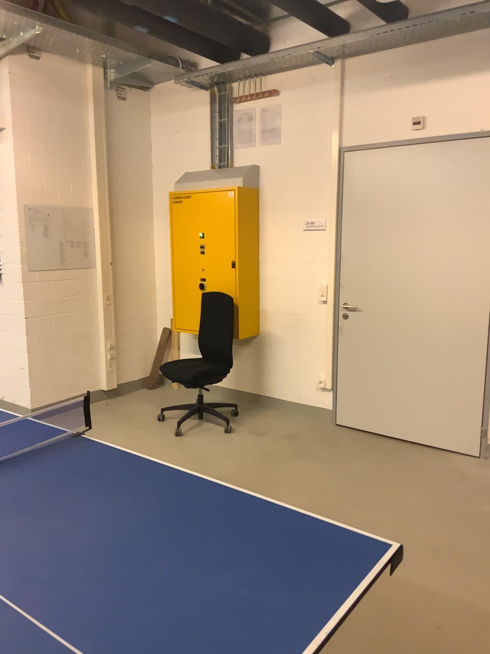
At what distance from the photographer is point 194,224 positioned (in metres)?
4.85

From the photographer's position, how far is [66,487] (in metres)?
1.74

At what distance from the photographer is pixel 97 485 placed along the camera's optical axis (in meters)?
1.76

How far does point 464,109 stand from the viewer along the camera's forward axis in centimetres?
364

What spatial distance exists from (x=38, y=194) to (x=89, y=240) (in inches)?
24.3

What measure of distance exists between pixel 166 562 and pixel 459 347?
3062 mm

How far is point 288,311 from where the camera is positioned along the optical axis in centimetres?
471

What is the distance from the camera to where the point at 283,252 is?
466 centimetres

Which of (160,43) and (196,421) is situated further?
(196,421)

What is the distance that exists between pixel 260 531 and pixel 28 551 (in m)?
0.61

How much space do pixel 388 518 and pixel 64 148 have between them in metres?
3.85

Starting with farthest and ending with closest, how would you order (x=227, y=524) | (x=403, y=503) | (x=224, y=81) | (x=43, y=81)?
(x=224, y=81) > (x=43, y=81) > (x=403, y=503) > (x=227, y=524)

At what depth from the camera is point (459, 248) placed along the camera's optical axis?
376 centimetres

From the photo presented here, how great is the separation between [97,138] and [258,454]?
314cm

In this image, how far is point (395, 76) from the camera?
3.91 m

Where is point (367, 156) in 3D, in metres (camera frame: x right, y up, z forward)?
(0.93, 1.24, 4.09)

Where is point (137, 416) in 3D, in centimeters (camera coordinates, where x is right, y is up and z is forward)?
(-92, -83, 469)

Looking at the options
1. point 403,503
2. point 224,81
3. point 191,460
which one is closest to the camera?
point 403,503

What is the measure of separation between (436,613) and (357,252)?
2.64 metres

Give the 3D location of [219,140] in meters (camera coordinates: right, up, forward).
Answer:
(-0.22, 1.62, 4.90)

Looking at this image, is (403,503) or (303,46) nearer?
(403,503)

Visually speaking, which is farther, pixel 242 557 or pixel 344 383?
pixel 344 383

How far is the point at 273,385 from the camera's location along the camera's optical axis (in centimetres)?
494
